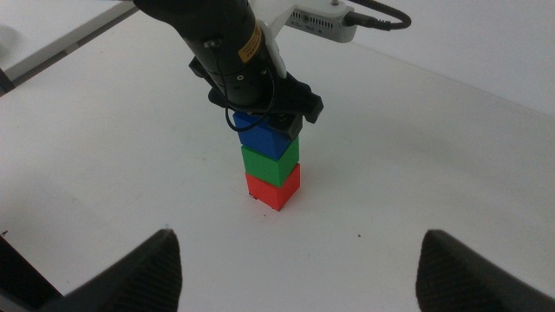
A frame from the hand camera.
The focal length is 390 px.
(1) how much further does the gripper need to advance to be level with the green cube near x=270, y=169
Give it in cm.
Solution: About 32.4 centimeters, forward only.
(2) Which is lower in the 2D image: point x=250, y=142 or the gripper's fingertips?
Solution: In the 2D image, the gripper's fingertips appear lower than point x=250, y=142.
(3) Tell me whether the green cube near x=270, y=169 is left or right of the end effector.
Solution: Easy: left.
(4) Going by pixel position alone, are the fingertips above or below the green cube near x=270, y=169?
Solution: The fingertips appear below the green cube near x=270, y=169 in the photo.
